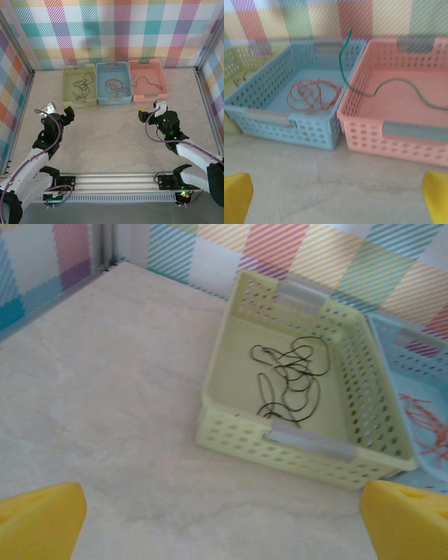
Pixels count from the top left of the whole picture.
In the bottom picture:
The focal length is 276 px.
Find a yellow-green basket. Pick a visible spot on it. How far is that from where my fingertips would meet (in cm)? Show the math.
Where the fingertips would meet: pixel (222, 497), depth ~ 9.3 cm
Yellow-green basket: pixel (238, 437), depth ~ 26.1 cm
Forward = object depth - fingertip depth = 26.1 - 9.3 = 16.8 cm
Right of the fingertips ~ 1.7 cm
Down from the fingertips ~ 0.7 cm
Distance = sqrt(forward**2 + right**2 + down**2) = sqrt(16.8**2 + 1.7**2 + 0.7**2) = 16.9 cm
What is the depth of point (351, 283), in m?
0.47
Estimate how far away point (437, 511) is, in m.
0.07
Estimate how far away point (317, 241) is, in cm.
44.0
